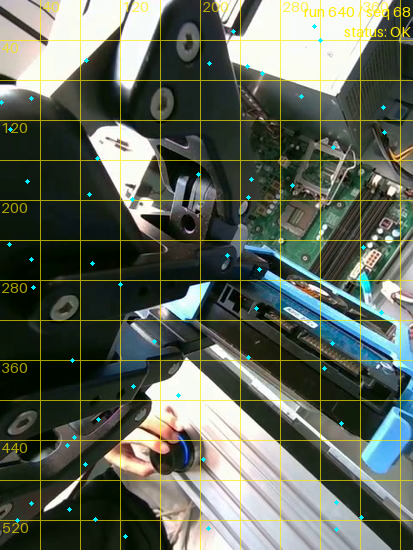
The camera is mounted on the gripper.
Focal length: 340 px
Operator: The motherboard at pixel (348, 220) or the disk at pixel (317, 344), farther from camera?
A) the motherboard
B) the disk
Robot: A)
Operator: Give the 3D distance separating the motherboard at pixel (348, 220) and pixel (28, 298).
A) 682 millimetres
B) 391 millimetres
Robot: B)
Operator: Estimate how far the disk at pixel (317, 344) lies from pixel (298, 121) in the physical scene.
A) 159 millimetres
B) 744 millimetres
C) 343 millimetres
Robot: C)
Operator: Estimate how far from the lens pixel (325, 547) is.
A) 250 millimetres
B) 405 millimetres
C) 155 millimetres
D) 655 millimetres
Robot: B)
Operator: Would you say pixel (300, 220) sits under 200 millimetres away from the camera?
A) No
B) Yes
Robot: A)
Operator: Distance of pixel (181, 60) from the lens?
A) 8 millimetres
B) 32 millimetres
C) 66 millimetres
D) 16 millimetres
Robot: C)
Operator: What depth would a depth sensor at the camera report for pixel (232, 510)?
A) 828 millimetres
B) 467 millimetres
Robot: B)
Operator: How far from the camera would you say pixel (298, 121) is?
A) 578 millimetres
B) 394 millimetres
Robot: B)
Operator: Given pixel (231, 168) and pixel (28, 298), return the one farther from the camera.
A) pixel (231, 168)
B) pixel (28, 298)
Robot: A)
